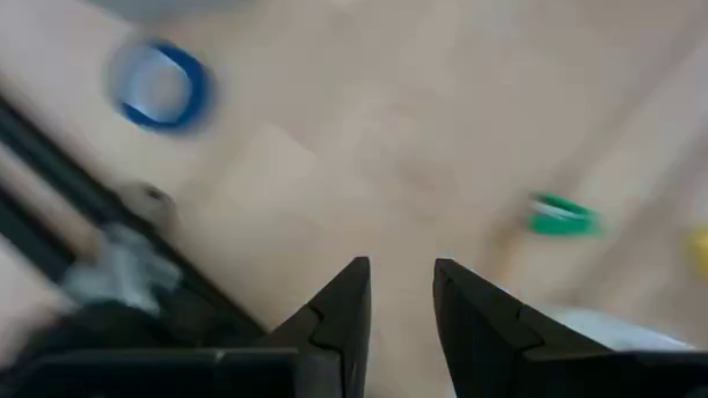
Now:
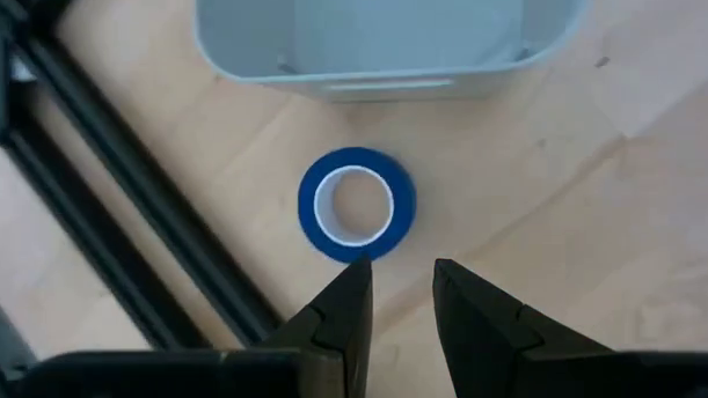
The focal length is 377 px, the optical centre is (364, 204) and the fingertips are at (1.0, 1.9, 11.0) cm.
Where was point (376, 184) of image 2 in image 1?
[177, 72]
